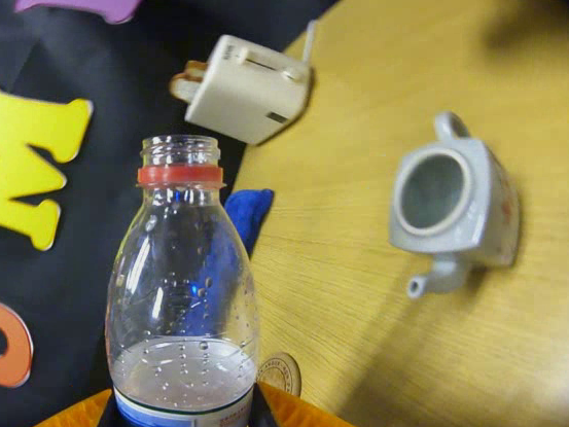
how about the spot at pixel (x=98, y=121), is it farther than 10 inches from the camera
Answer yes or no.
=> yes
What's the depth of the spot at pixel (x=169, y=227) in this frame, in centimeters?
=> about 10.2 centimeters
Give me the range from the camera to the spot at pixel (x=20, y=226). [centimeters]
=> about 48.4 centimeters
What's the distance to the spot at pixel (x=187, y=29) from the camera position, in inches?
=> about 24.5 inches
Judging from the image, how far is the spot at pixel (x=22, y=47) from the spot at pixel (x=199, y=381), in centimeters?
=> about 82.3 centimeters
